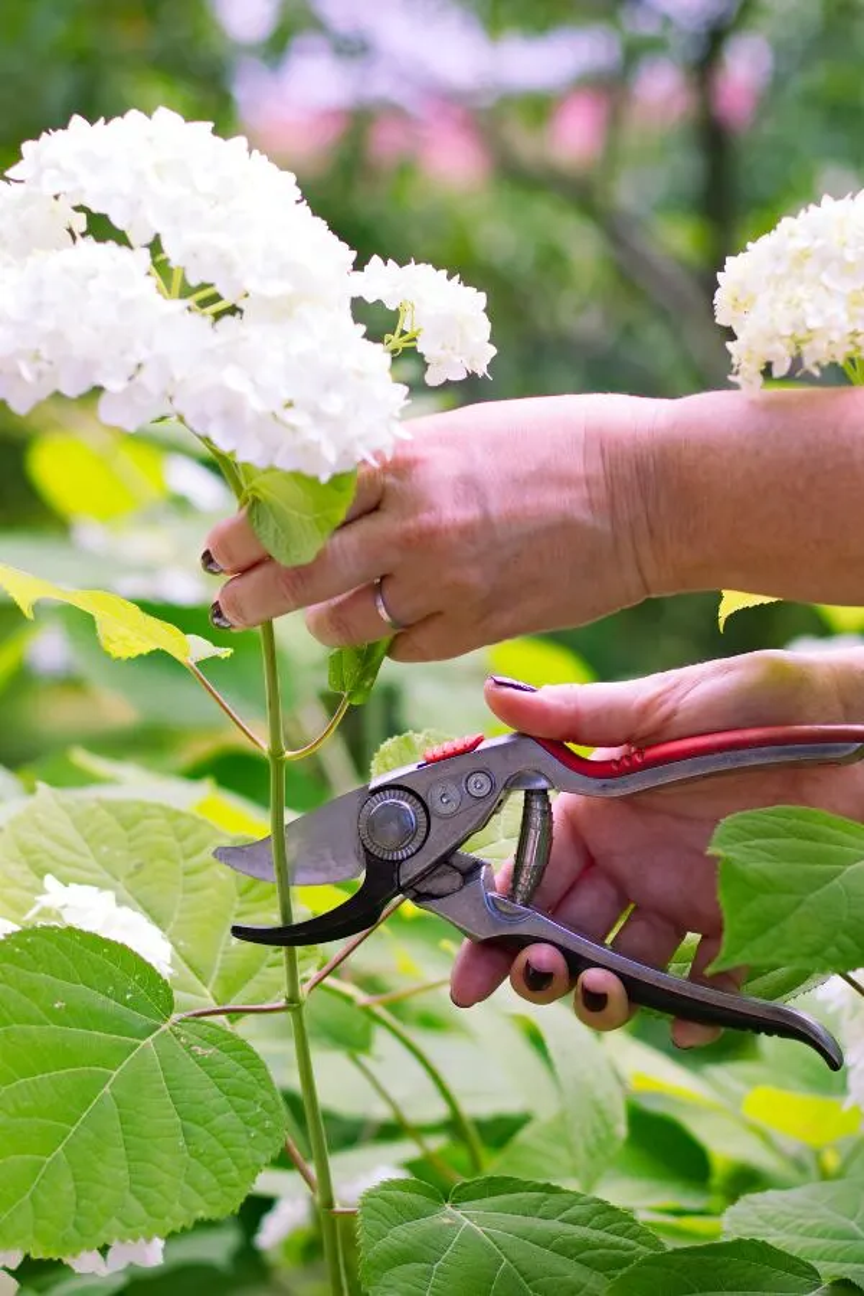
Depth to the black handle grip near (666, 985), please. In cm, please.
about 73.0 cm
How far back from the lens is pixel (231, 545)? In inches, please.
about 27.2 in
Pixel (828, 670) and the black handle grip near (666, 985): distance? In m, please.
about 0.133 m
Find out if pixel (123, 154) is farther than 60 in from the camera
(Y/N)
N
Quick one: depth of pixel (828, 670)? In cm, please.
about 78.9 cm
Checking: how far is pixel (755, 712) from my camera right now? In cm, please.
about 78.0 cm
